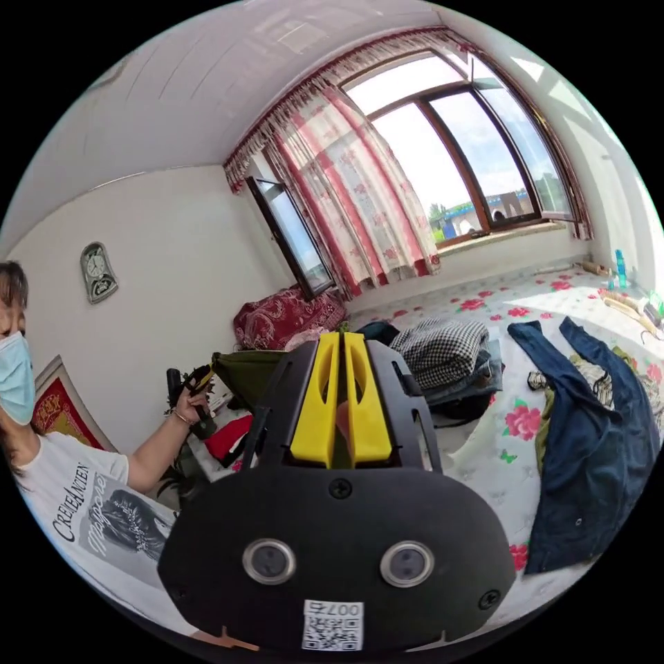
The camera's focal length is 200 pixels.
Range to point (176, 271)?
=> Approximately 113 cm.
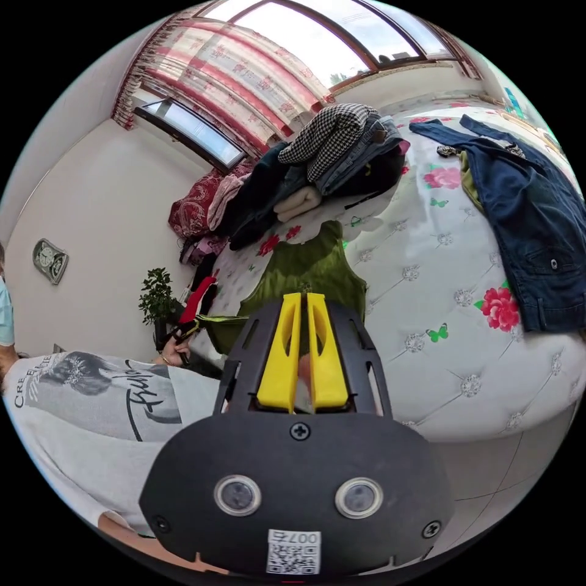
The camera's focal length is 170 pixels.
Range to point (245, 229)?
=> Approximately 78 cm.
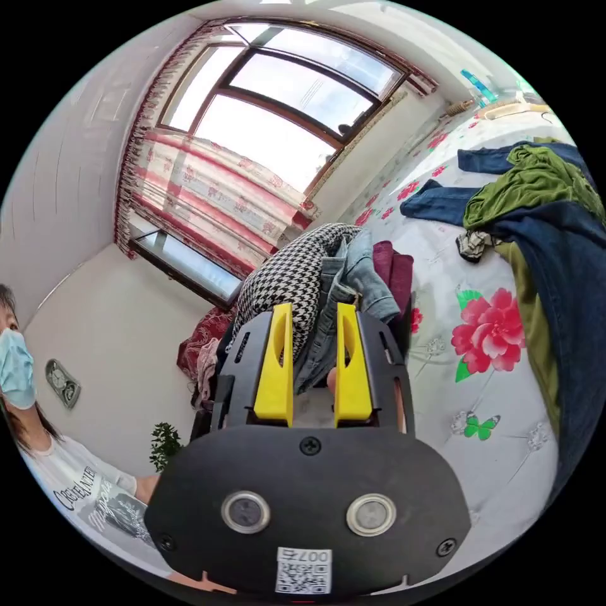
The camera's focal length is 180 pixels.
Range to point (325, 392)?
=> Approximately 38 cm.
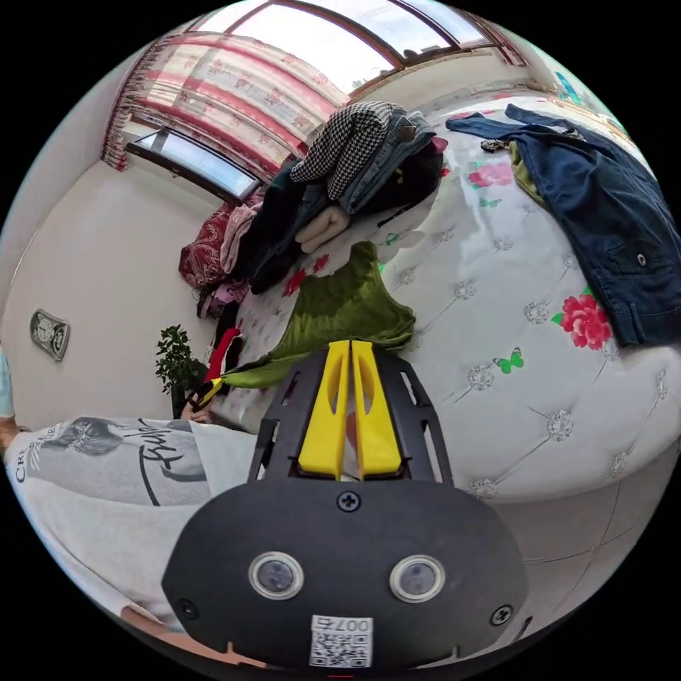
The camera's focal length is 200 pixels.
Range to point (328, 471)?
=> Approximately 6 cm.
